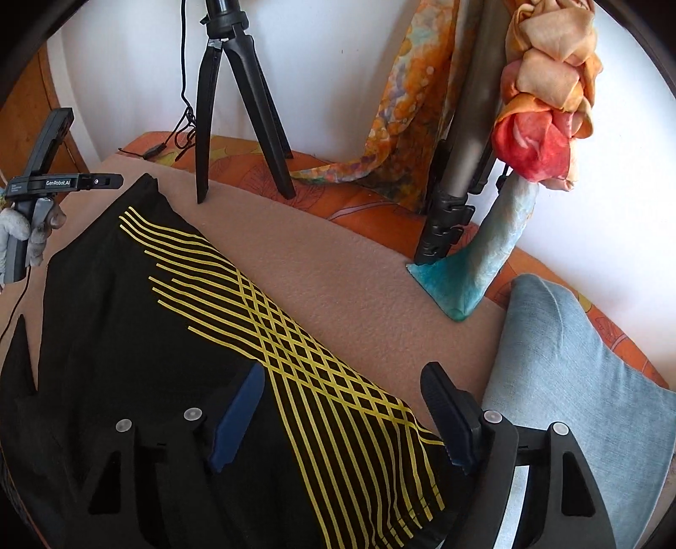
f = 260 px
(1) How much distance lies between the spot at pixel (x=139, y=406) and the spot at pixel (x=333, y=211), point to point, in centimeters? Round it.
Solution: Approximately 21 centimeters
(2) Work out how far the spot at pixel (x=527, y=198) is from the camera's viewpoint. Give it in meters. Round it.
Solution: Approximately 0.10 meters
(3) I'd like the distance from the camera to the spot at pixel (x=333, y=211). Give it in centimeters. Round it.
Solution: Approximately 22 centimeters
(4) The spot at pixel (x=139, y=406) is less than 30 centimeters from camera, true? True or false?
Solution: True
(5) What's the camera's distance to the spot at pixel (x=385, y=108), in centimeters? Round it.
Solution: Approximately 14 centimeters
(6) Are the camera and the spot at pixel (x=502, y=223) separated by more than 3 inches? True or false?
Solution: True
